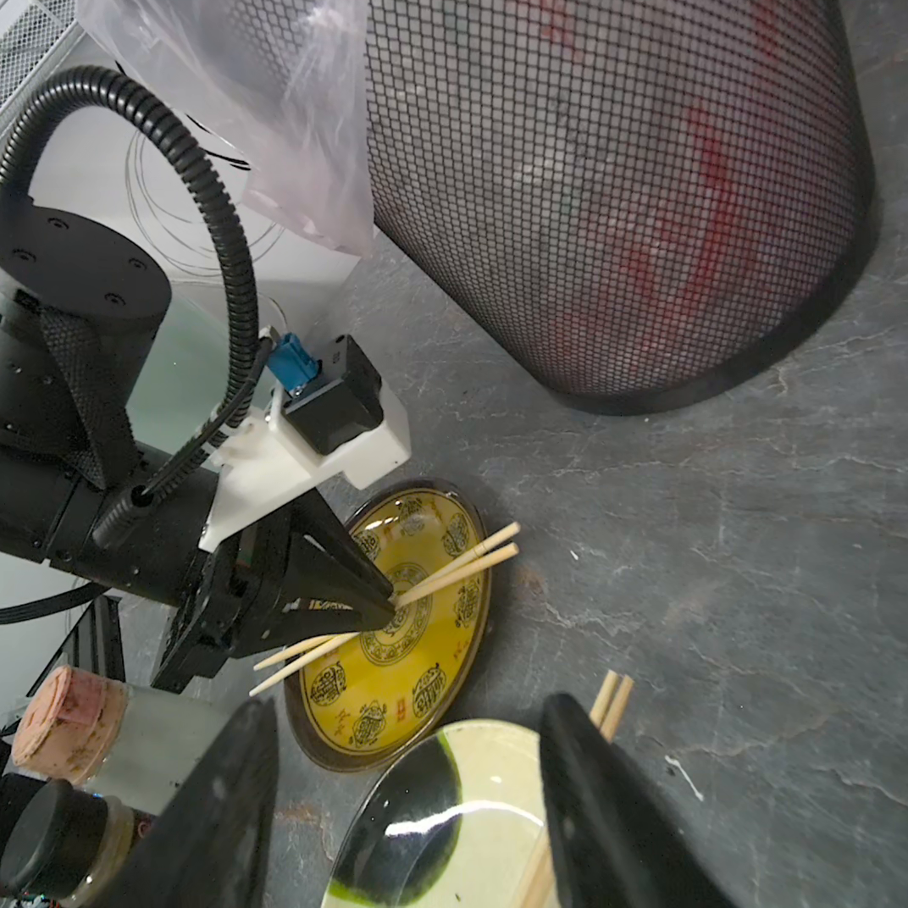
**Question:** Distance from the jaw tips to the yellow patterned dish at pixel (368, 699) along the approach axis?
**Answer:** About 138 millimeters

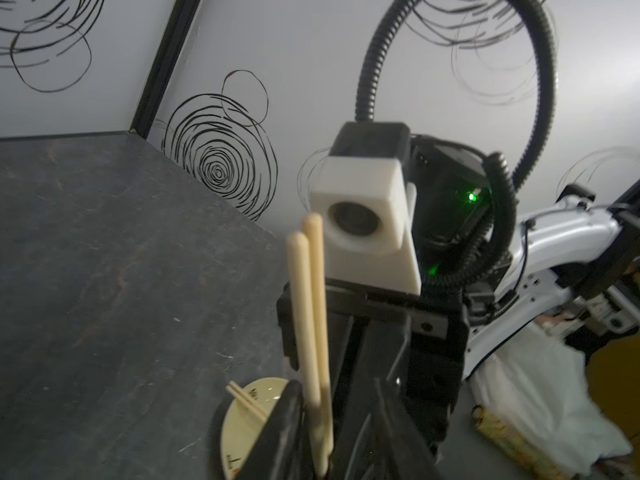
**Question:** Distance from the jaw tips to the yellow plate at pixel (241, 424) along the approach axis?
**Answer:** About 145 millimeters

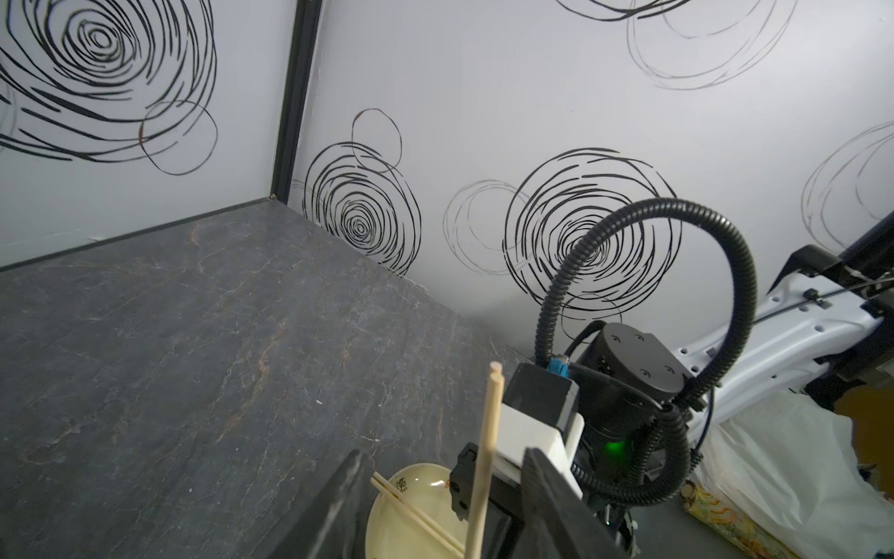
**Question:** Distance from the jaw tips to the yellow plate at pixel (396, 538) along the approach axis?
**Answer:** About 118 millimeters

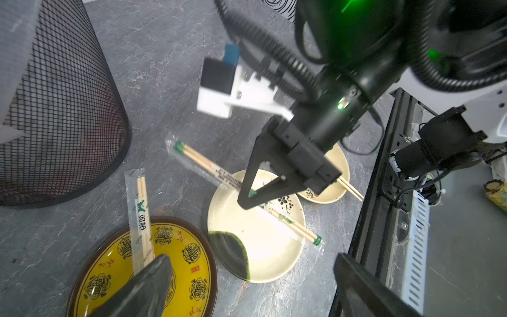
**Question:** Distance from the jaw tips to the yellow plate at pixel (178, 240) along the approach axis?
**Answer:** About 104 millimeters

